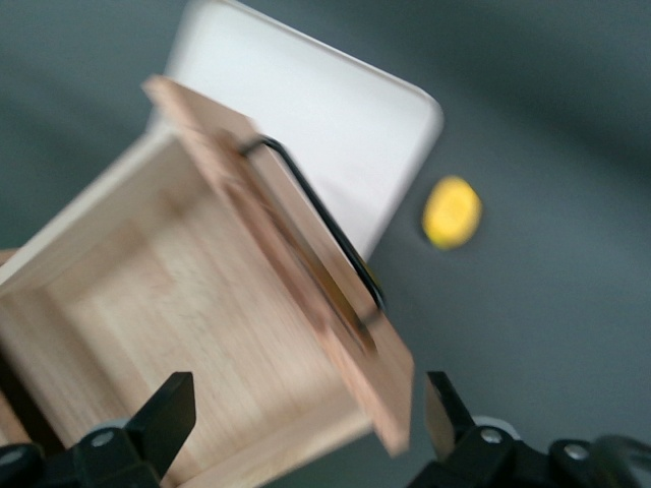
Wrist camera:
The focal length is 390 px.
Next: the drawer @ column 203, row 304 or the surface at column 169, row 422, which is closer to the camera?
the surface at column 169, row 422

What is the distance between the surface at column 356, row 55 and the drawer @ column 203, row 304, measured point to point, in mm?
380 millimetres

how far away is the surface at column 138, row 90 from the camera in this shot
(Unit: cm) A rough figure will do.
60 centimetres

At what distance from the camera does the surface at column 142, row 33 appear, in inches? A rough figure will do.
23 inches

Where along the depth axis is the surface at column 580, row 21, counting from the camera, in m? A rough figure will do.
0.45 metres

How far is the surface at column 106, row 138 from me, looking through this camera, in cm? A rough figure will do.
63 centimetres

